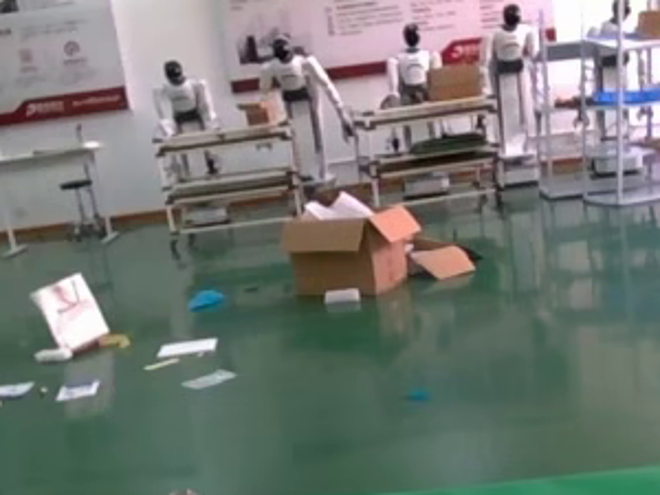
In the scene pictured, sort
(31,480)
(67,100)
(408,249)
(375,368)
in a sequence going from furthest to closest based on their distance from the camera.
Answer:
(67,100), (408,249), (375,368), (31,480)

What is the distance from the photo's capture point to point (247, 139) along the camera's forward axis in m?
6.623

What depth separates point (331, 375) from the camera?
3.741 meters

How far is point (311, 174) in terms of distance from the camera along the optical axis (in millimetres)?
7030

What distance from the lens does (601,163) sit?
684.9 cm

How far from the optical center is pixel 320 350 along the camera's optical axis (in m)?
4.071

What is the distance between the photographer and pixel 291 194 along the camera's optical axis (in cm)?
691.2

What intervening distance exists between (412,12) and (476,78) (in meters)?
0.684

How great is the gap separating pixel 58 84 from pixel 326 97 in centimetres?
203.0

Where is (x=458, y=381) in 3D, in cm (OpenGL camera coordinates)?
(52.6, -54.9, -347.3)

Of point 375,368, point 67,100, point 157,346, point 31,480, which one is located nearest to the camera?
point 31,480

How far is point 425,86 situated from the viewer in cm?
664.3

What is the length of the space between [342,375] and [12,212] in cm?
386.0

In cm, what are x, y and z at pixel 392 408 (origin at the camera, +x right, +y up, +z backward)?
(24.3, -62.2, -329.1)

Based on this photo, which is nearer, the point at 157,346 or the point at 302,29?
the point at 157,346

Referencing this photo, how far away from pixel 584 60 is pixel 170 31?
2.982 metres

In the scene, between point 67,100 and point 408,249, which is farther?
point 67,100

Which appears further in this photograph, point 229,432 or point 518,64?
point 518,64

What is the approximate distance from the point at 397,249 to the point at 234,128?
240.1 cm

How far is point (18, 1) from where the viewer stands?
242.26 inches

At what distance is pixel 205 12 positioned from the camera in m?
6.332

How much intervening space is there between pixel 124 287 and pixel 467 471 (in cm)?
330.6

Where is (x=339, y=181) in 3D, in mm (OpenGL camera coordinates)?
(86, 519, -7100)
